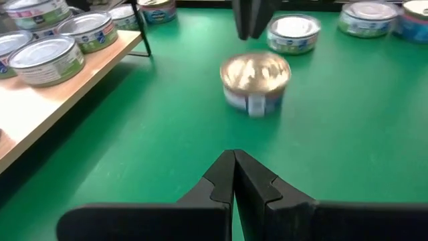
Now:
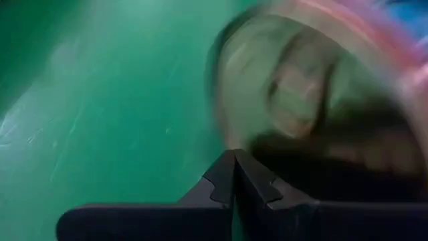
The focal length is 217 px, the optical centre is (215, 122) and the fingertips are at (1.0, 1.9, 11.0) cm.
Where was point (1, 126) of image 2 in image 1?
[96, 166]
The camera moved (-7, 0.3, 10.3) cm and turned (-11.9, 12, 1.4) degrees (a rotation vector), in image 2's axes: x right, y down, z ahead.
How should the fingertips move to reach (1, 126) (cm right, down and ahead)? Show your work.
Same point in image 1: (96, 166)
Lens distortion: small, but the parallax is too slight for a reliable depth
Estimated depth ≈ 11.7 cm
Right of the camera ≈ -11.7 cm
Down from the camera ≈ 0.3 cm
Offset = (right, down, depth) - fingertips = (-11.7, 0.3, 11.7) - (1.0, 1.9, 11.0) = (-12.7, -1.6, 0.7) cm
Between the fingers? no
